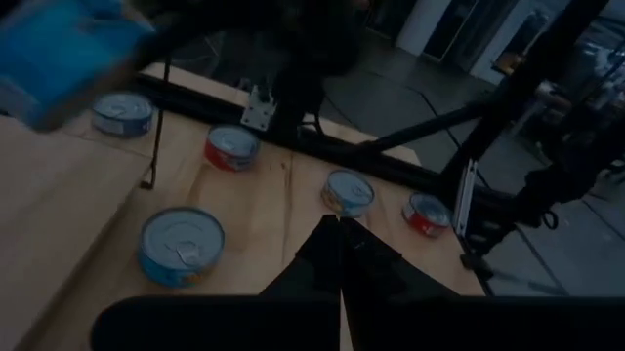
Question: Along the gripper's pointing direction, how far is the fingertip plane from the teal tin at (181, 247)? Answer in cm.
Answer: 18.5

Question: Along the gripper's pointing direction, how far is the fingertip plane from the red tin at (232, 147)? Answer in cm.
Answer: 38.4

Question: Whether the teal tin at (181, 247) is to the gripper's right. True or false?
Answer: false

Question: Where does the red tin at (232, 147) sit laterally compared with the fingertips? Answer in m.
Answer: 0.139 to the left

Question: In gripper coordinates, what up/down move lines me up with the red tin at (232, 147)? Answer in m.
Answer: 0.068 down

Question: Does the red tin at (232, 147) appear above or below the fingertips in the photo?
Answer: above

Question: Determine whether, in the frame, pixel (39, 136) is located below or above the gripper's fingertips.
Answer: above

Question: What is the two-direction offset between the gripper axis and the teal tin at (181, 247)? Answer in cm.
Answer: 14.9 to the left and 12.3 down

